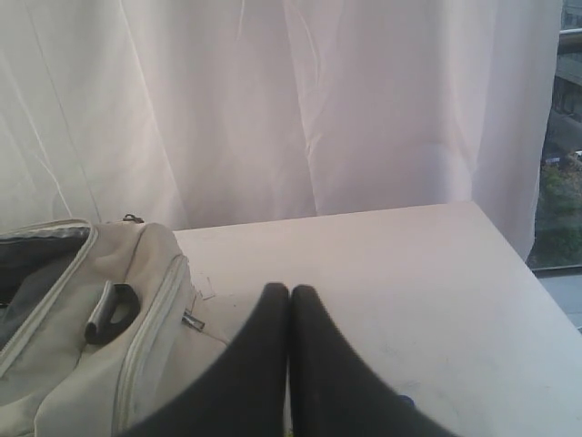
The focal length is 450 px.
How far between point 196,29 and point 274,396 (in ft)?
2.257

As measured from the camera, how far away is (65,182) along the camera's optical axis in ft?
2.618

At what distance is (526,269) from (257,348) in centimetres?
57.1

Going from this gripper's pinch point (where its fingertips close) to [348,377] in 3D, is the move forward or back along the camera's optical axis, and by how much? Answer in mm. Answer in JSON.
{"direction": "back", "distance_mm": 45}

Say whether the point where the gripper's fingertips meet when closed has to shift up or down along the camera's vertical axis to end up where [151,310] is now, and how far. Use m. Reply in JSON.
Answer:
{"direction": "down", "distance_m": 0.044}

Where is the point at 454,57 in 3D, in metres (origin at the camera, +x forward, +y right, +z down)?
(0.691, 0.252, -0.218)

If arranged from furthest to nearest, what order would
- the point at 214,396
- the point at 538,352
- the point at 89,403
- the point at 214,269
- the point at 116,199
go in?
the point at 116,199 → the point at 214,269 → the point at 538,352 → the point at 89,403 → the point at 214,396

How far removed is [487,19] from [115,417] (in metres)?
0.675

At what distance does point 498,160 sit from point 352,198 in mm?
252

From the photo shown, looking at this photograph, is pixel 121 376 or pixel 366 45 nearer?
pixel 121 376

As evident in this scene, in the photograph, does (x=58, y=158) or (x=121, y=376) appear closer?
(x=121, y=376)

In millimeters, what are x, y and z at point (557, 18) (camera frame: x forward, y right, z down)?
(647, 384, -260)

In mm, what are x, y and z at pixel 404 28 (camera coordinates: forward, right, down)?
(676, 171, -257)

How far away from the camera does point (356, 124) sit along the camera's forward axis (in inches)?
29.41

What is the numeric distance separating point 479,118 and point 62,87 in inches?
26.31

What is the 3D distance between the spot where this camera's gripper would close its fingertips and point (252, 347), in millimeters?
37

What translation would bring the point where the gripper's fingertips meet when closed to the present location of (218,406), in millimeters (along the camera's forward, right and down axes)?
(-55, -10, -2)

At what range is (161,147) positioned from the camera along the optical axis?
2.519 ft

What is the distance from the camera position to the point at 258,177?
0.794m

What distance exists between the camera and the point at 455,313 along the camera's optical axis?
0.514 m

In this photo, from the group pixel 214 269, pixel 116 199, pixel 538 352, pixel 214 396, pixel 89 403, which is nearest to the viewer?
pixel 214 396

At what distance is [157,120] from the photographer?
74.6cm

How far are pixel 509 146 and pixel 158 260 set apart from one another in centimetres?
62.2

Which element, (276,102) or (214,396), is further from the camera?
(276,102)

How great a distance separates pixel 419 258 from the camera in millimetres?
615

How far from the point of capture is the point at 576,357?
0.440 m

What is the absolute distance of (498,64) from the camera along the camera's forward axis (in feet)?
2.244
